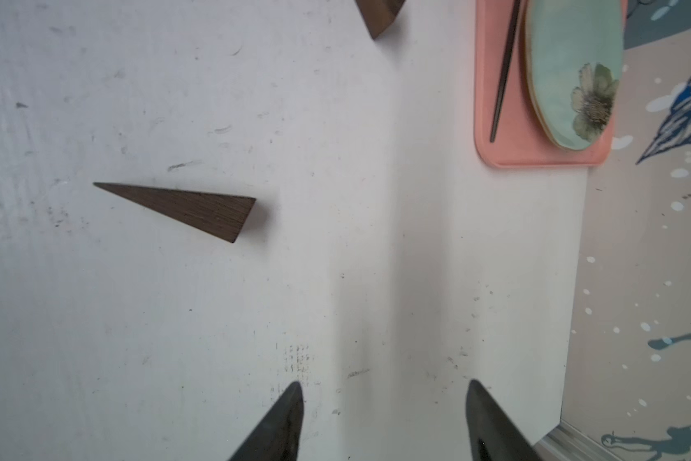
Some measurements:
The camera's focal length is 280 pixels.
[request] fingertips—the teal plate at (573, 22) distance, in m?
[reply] 0.403 meters
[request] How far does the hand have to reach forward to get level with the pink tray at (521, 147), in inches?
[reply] 9.8 inches
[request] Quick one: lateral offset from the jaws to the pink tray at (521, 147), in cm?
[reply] 14.4 centimeters to the right
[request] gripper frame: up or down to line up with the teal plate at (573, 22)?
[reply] up
